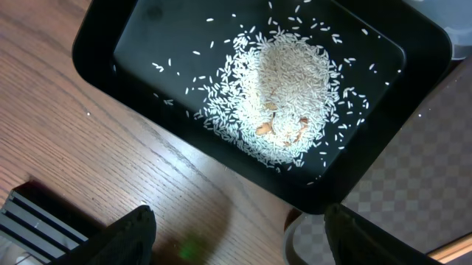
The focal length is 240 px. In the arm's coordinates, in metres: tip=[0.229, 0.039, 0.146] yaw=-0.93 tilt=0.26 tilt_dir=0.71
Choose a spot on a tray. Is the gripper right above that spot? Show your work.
Tray: pixel (136, 33)
Going straight down, the gripper lands at: (239, 136)
Error right in the picture ~ -0.100 m
Error up in the picture ~ 0.101 m
Picture right, in the arm's axes = (cos(yaw), sin(yaw)) = (cos(-0.93), sin(-0.93)) = (0.598, -0.802)
Picture up, in the arm's axes = (-sin(yaw), cos(yaw)) = (0.802, 0.598)
Move = error right * picture right + error up * picture up = -0.100 * (0.598, -0.802) + 0.101 * (0.802, 0.598) = (0.021, 0.141) m
Target = tip + move = (0.229, 0.039) + (0.021, 0.141) = (0.250, 0.180) m
Distance to move = sqrt(0.021**2 + 0.141**2) = 0.143 m
Lined up (within 0.02 m)? 0.143 >= 0.02, so no
